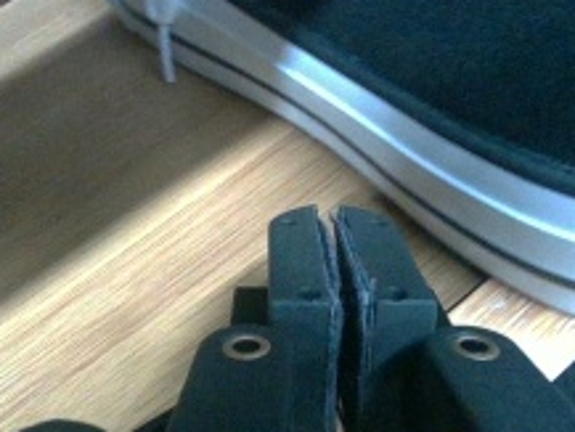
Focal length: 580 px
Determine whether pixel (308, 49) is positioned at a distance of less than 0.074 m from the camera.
no

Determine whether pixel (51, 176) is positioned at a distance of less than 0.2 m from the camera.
yes

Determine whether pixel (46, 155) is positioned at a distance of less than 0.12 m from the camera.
no

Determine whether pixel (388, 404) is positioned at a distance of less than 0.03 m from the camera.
no

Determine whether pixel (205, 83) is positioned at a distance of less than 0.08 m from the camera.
no

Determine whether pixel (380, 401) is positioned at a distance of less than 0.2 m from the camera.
yes

